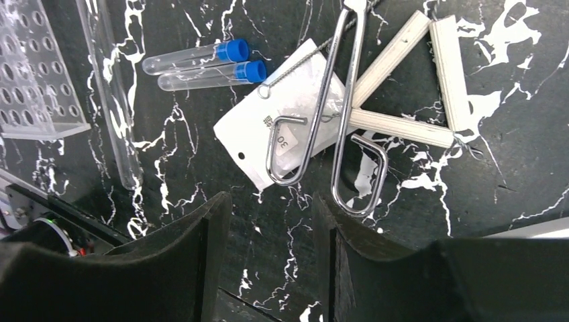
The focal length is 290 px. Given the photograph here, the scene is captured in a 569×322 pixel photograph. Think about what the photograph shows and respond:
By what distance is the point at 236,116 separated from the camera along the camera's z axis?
0.666ft

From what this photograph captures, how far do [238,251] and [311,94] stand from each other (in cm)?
16.1

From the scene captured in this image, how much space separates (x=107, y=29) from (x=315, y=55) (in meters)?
0.167

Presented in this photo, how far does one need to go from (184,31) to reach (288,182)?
123 millimetres

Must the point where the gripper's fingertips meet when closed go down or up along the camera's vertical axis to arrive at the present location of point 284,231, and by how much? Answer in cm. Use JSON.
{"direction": "down", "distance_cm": 3.6}

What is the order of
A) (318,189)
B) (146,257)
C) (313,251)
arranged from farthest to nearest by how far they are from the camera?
(313,251)
(318,189)
(146,257)

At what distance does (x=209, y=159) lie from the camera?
0.232 m

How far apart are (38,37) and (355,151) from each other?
281 mm

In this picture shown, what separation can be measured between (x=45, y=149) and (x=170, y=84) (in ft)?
0.719

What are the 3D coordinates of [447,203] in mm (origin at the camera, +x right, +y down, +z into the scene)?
(97, 24, 173)

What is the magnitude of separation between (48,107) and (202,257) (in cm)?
28.9

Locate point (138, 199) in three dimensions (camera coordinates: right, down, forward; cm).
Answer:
(-14.7, 3.6, 29.0)

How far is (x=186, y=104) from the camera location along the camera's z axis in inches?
8.60

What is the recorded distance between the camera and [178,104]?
0.221 metres

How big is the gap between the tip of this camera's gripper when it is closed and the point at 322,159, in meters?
0.059

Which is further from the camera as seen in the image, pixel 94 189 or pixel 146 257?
pixel 94 189

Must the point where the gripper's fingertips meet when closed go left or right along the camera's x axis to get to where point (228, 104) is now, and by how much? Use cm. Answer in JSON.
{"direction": "left", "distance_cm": 3.2}

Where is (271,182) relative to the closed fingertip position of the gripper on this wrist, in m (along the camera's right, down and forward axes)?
(-0.002, -0.004, 0.063)

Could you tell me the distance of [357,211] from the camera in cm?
18.3

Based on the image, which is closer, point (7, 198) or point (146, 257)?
point (146, 257)

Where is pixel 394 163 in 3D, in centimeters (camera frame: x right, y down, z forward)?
(6.7, 0.0, 17.6)

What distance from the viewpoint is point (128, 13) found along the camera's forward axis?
206 mm

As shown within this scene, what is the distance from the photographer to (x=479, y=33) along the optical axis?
0.444ft

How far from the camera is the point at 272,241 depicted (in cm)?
24.2

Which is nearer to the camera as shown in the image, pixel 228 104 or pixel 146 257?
pixel 146 257

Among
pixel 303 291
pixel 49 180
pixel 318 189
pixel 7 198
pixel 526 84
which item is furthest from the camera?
pixel 7 198

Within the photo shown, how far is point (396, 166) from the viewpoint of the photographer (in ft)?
0.579
